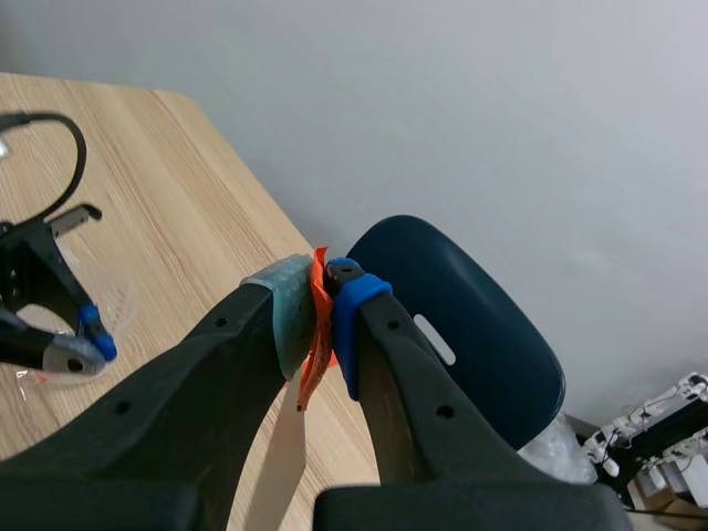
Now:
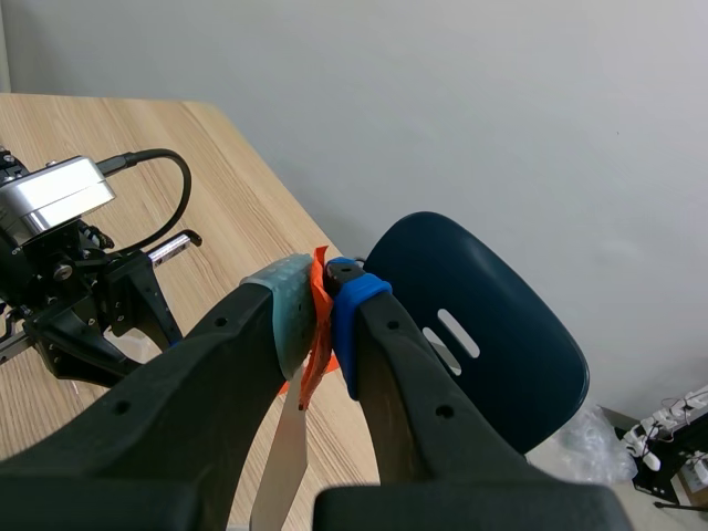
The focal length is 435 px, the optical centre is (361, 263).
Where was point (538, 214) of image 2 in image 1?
[511, 222]
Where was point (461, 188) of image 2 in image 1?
[437, 194]
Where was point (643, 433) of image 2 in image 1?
[603, 439]
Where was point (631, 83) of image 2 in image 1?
[604, 98]
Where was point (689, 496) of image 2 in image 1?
[644, 500]
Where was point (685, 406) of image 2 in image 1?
[643, 413]
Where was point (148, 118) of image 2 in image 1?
[115, 105]
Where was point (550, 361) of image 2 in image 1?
[526, 368]
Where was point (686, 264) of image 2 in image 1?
[649, 276]
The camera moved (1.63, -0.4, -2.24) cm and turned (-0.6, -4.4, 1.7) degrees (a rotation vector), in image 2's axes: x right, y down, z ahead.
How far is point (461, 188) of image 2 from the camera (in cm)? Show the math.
Same point in image 1: (437, 194)
Lens distortion: small
Without the rotation = (437, 194) rotated by (0.6, 4.4, -1.7) degrees = (470, 185)
Parallax in x = 470 − 461 = 9 px, too small to triangulate
Estimated depth ≈ 116.4 cm
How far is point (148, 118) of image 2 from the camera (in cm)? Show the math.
Same point in image 1: (115, 105)
Lens distortion: small
Without the rotation = (115, 105) rotated by (0.6, 4.4, -1.7) degrees = (152, 113)
Parallax in y = 113 − 118 = -5 px, too small to triangulate
Estimated depth ≈ 79.7 cm
